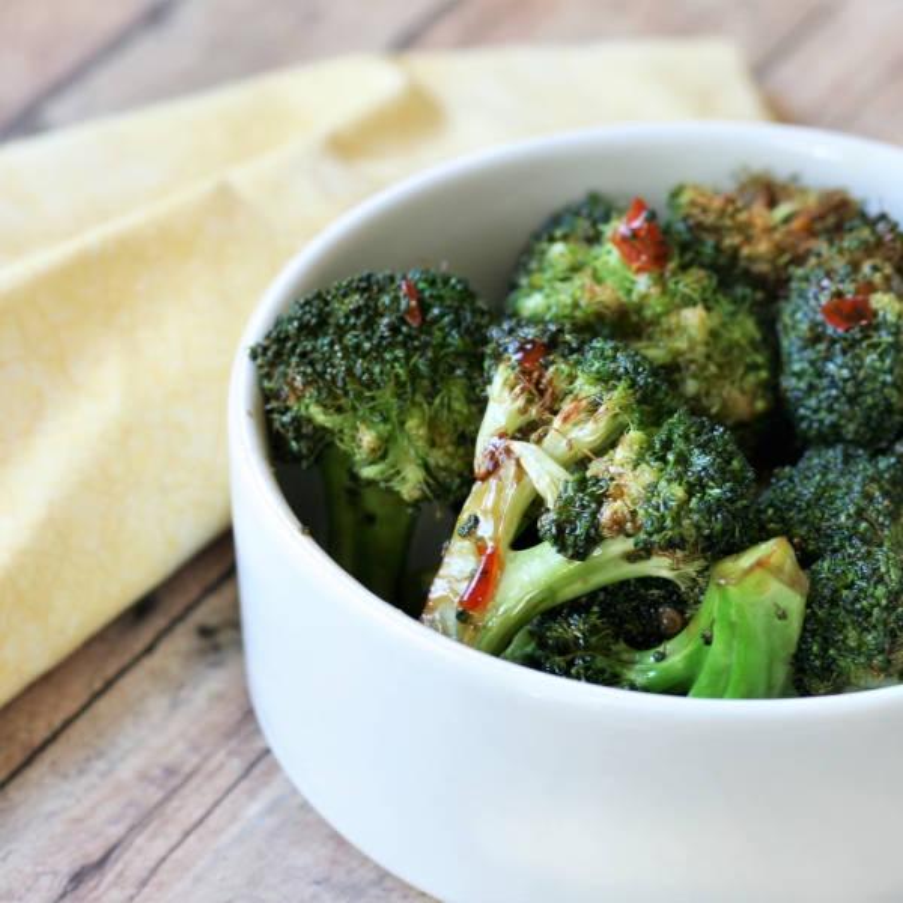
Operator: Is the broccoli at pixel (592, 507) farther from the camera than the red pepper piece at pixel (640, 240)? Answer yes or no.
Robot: no
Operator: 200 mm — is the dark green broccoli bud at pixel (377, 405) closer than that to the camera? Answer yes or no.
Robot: no
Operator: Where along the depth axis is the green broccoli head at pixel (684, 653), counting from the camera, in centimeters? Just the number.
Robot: 28.4
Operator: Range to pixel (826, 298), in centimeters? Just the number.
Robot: 31.8
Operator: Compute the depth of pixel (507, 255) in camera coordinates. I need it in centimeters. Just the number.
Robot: 37.2
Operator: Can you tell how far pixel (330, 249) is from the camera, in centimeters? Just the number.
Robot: 33.7
